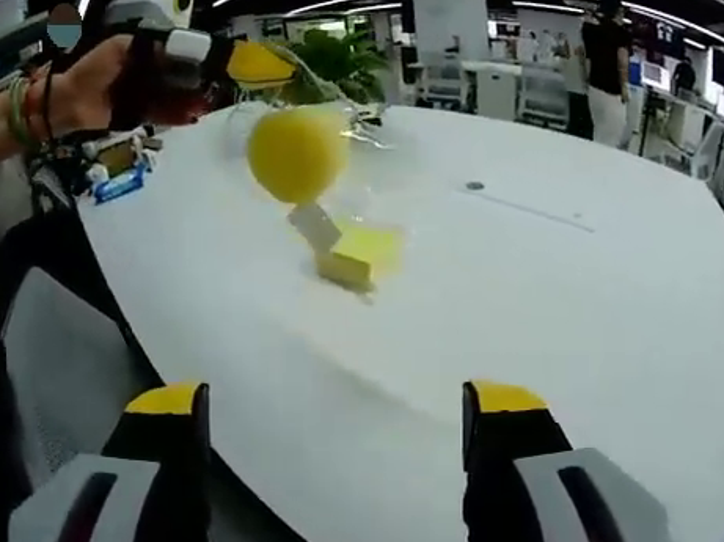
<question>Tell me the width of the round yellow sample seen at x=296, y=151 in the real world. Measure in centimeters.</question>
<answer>About 7.7 centimeters.</answer>
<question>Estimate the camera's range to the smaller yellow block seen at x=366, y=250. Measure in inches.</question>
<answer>Approximately 16.2 inches.</answer>
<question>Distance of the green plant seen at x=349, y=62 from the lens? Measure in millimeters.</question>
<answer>Roughly 759 millimeters from the viewpoint.</answer>
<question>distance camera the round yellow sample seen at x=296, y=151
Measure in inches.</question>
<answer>Close to 9.4 inches.</answer>
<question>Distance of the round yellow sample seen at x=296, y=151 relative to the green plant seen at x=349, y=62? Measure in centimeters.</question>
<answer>65.6 centimeters or so.</answer>
